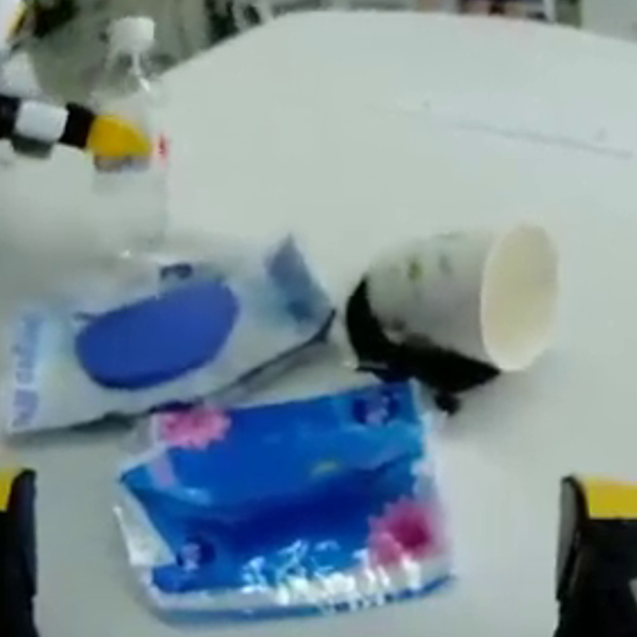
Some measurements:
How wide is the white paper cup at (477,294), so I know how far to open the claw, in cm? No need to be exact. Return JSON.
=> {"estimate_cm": 5}
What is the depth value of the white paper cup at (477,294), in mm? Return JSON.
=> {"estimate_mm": 185}
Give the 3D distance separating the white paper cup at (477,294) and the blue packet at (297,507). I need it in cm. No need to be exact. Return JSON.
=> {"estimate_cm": 11}
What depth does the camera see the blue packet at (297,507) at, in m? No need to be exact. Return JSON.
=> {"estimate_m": 0.18}
